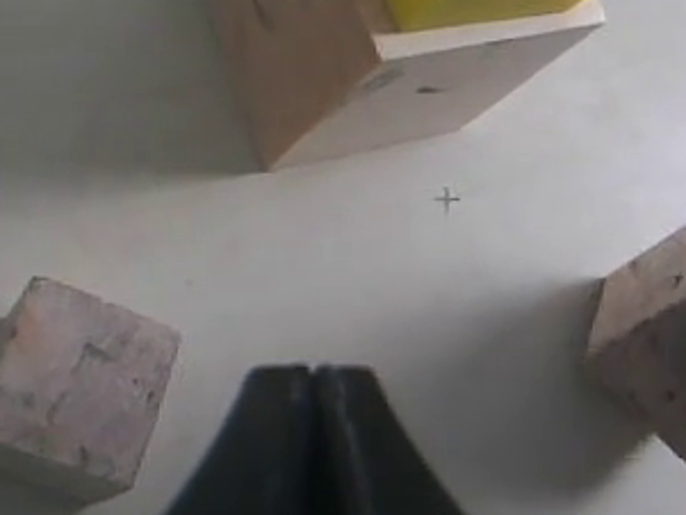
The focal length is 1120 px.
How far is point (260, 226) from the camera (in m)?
0.34
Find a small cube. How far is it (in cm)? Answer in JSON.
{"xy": [64, 413], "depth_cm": 25.5}
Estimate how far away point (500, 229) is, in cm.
37.5
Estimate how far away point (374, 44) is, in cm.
28.2
